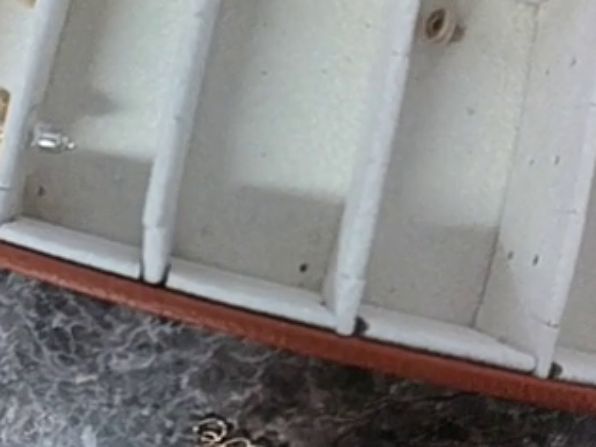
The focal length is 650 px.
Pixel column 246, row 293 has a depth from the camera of 7.8 centimetres.
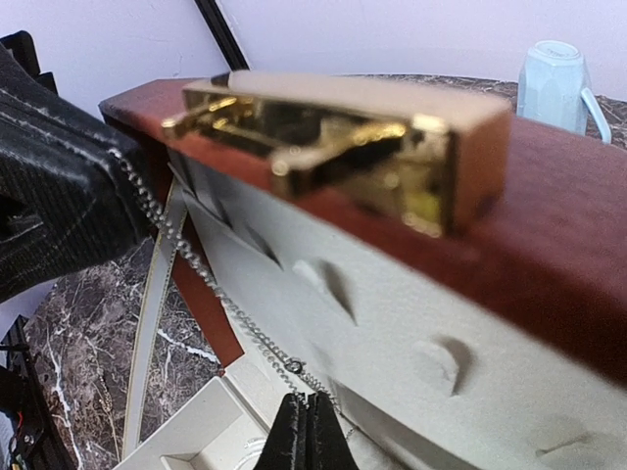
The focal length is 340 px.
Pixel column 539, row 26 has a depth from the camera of 32.4 centimetres.
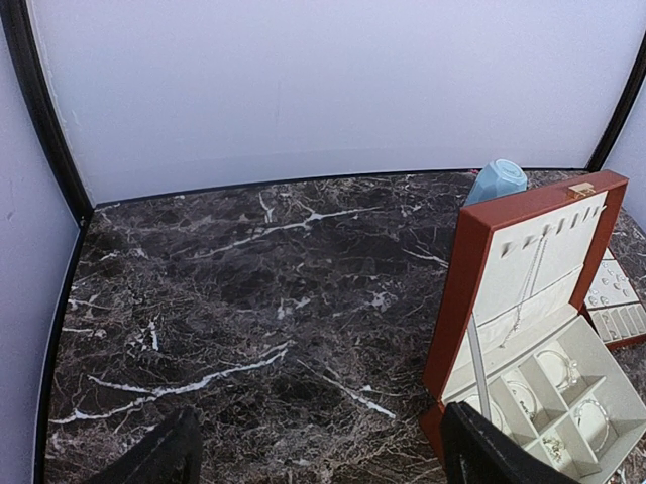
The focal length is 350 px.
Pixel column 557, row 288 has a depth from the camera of 29.8 centimetres.
